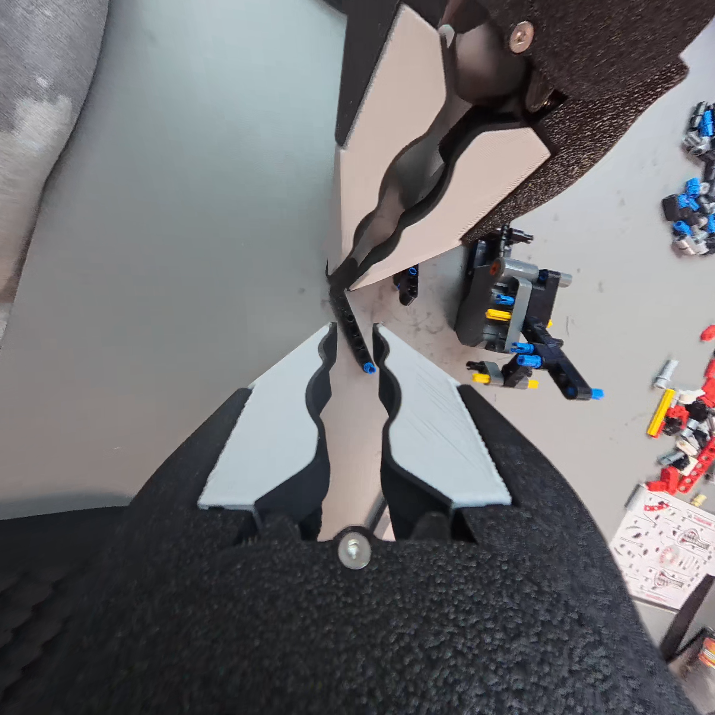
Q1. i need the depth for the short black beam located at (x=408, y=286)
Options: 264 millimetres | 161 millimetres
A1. 161 millimetres

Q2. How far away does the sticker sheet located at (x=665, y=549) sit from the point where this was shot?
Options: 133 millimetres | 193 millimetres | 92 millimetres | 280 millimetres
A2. 280 millimetres

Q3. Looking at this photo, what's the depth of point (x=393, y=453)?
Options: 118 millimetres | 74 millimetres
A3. 74 millimetres

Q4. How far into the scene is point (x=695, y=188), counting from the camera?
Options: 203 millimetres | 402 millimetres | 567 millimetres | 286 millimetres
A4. 203 millimetres

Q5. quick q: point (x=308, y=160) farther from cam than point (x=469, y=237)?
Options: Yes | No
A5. Yes

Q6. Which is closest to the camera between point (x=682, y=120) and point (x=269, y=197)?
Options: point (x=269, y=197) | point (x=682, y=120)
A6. point (x=269, y=197)

